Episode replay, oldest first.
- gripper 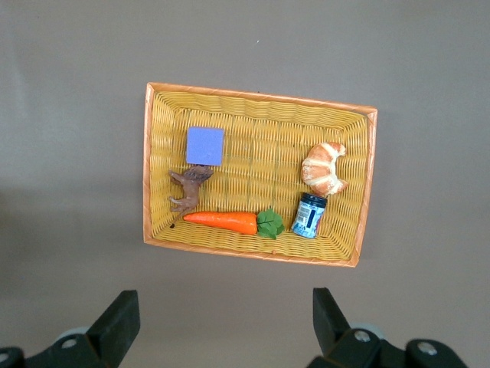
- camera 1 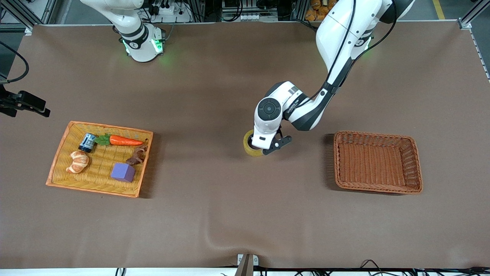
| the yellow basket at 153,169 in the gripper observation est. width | 278 mm. |
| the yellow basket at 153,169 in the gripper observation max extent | 390 mm. |
